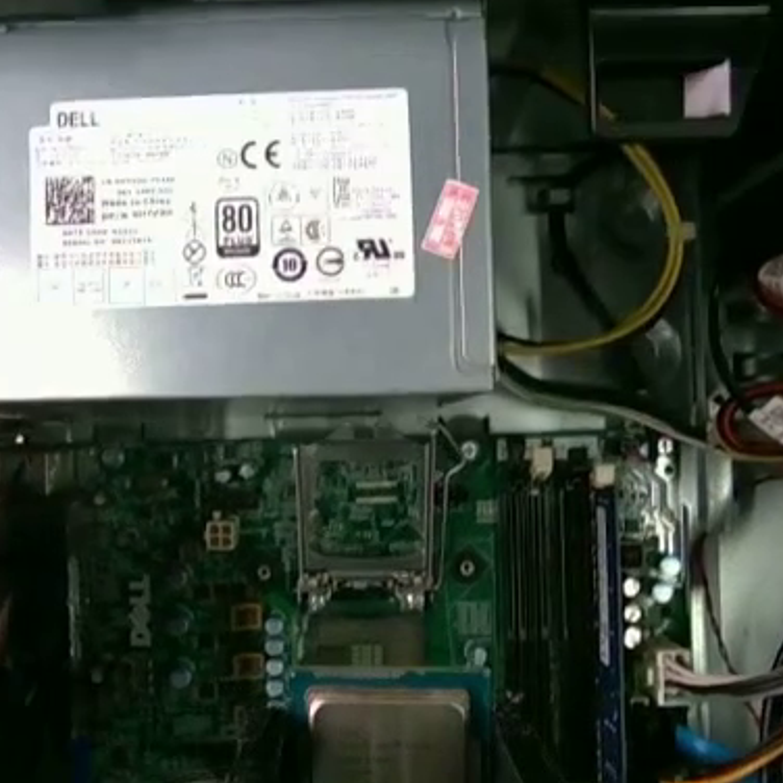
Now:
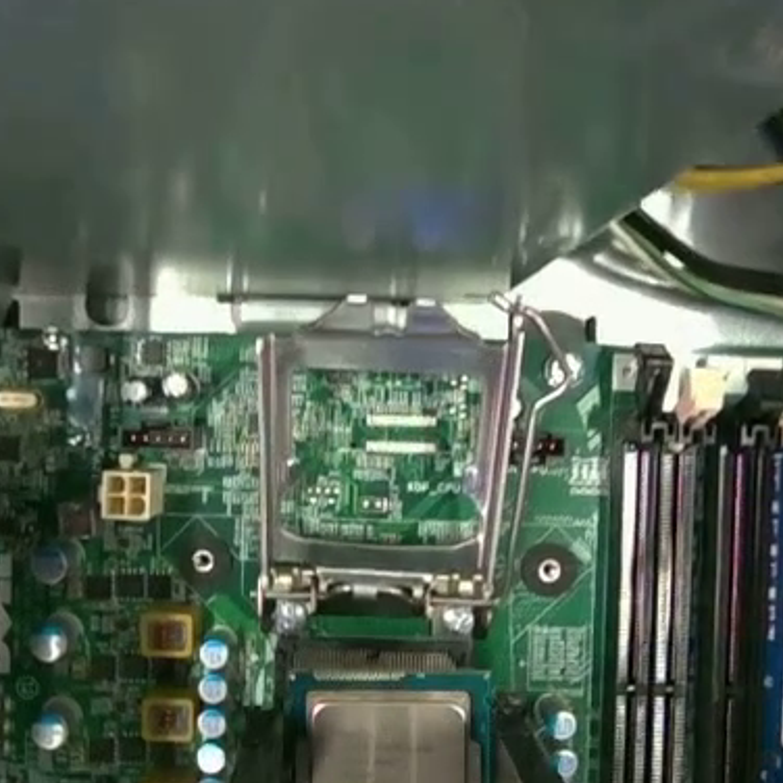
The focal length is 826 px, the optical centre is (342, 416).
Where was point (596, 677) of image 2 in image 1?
[498, 630]
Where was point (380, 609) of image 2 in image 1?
[368, 595]
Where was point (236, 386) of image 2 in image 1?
[278, 468]
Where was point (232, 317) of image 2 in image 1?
[273, 426]
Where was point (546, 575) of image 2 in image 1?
[465, 571]
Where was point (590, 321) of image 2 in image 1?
[486, 418]
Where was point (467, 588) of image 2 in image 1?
[418, 580]
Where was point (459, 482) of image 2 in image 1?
[410, 519]
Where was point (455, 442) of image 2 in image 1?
[407, 495]
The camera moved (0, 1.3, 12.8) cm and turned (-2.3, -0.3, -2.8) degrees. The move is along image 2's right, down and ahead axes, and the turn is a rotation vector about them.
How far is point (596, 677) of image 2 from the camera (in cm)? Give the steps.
Match in image 1: (498, 630)
Lens distortion: small
Without the rotation = (498, 630) rotated by (2.3, 0.3, 2.8) degrees = (491, 603)
Shift in x = 491 - 596 = -105 px
Pixels from centre = 491 - 342 = 149 px
Depth = (focal length * move right - pixels from centre * move ahead) / shift = (826 * 0 - 149 * 12.8) / (-105) = (0 - 1907.2) / (-105) = -1907.2 / (-105) = 18.2 cm
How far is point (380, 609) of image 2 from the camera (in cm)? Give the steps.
Match in image 1: (368, 595)
Lens distortion: small
Without the rotation = (368, 595) rotated by (2.3, 0.3, 2.8) degrees = (364, 562)
Shift in y = 562 - 609 = -47 px
Pixels from centre = 562 - 416 = 146 px
Depth = (focal length * move down - pixels from centre * move ahead) / shift = (826 * 1.3 - 146 * 12.8) / (-47) = (1073.8 - 1868.8) / (-47) = -795 / (-47) = 16.9 cm
